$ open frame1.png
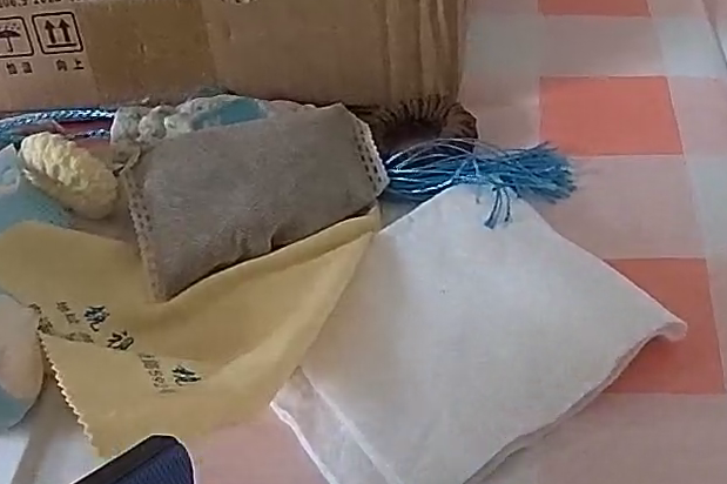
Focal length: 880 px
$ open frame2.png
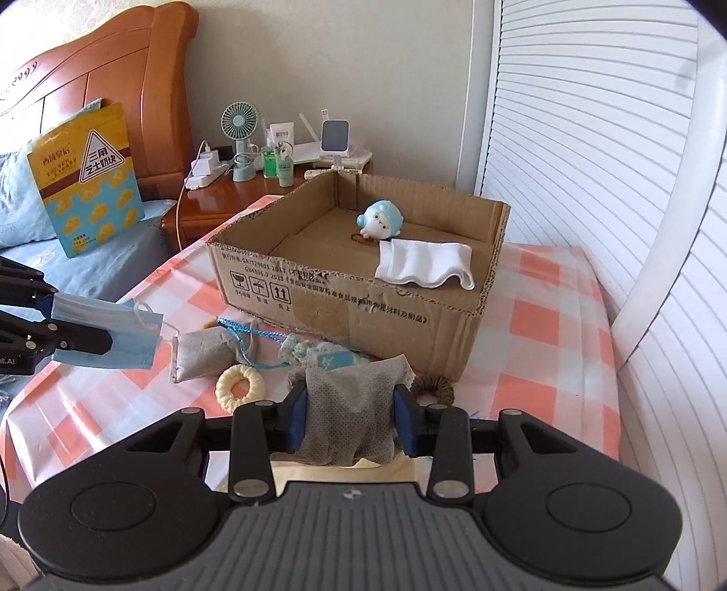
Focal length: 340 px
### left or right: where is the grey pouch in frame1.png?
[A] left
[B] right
[A]

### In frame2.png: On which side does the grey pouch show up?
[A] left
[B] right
[A]

